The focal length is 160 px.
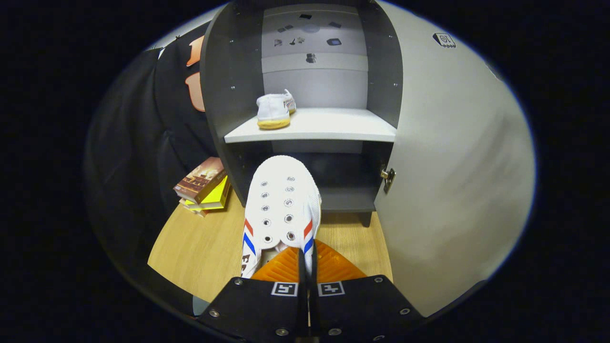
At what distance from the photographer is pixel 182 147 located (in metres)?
0.677

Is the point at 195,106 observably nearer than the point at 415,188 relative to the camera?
No

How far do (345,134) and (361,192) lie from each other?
219 mm

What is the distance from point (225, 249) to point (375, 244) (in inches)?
15.50

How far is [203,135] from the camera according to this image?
2.204 feet

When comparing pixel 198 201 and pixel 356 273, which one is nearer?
pixel 356 273

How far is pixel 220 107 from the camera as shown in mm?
253

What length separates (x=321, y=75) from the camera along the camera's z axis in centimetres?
39.1

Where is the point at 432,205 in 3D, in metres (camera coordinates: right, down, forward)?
(0.168, 0.043, 0.162)

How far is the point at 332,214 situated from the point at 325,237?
84 millimetres

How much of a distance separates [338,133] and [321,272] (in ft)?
0.793

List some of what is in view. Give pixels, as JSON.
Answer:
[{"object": "pale shelf", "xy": [329, 126]}, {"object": "dark shoe cabinet", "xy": [228, 95]}]

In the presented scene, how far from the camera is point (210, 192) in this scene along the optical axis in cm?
44.1

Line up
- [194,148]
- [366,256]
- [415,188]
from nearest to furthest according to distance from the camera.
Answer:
[415,188] < [366,256] < [194,148]

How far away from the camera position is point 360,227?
1.258ft

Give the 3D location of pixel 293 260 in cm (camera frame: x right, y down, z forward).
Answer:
(-1.1, 7.1, 10.2)

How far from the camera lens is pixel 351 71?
0.359 meters

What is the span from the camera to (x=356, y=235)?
367 mm
